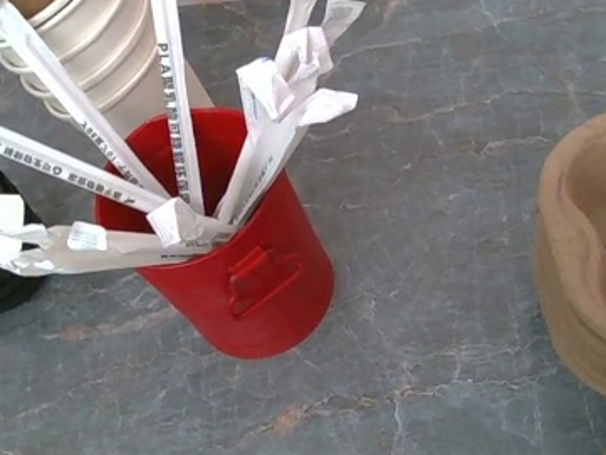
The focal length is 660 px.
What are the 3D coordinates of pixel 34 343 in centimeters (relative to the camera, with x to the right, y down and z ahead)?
(-18.2, 7.8, 43.5)

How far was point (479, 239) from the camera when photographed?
0.383m

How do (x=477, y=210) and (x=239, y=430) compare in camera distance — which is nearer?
(x=239, y=430)

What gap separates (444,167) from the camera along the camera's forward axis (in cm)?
41.7

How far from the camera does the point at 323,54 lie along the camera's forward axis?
0.782ft

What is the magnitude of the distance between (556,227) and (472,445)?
12.9 cm

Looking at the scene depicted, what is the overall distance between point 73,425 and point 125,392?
0.039 metres

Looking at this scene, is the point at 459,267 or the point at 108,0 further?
the point at 459,267

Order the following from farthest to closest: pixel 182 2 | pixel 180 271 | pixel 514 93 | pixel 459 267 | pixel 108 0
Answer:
pixel 182 2 → pixel 514 93 → pixel 459 267 → pixel 108 0 → pixel 180 271

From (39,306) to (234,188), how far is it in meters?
0.212

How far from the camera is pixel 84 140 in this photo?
53.1 cm

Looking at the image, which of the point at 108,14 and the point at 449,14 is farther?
the point at 449,14

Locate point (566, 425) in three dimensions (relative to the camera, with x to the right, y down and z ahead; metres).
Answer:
(0.129, 0.097, 0.315)

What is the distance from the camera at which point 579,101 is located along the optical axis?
0.415 m

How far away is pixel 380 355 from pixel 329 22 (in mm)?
192

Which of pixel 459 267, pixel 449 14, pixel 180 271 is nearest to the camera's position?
pixel 180 271

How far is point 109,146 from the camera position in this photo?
32.9 centimetres

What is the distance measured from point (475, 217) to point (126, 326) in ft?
0.752

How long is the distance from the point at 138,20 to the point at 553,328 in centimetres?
25.9

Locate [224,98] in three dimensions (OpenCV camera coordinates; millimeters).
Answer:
(-60, -98, 509)

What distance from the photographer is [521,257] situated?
0.370 meters

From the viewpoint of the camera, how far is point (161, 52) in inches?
12.01

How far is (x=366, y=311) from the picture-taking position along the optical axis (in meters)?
0.378
